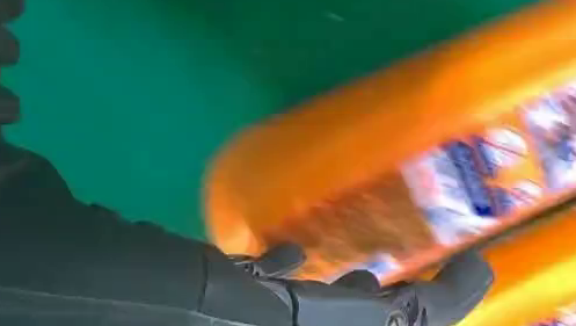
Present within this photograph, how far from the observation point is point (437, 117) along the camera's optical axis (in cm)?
18.1

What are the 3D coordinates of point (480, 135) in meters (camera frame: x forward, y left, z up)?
(0.178, -0.072, 0.010)

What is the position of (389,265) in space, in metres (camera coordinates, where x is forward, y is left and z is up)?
(0.207, -0.043, -0.043)

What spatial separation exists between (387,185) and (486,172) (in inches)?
1.52

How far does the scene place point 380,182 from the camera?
18.7cm

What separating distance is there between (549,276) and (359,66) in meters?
0.153

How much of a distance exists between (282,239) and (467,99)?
88mm

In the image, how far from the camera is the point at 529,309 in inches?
10.09

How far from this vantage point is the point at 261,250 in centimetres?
19.7

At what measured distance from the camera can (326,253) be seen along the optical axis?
201 mm

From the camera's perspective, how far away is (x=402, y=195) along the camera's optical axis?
18.9 centimetres

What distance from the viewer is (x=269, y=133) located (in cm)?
21.3

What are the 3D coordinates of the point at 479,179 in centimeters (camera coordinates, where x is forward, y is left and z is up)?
(18.5, -7.4, -0.6)

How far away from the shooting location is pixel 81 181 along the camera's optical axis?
0.911ft

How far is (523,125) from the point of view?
176 millimetres
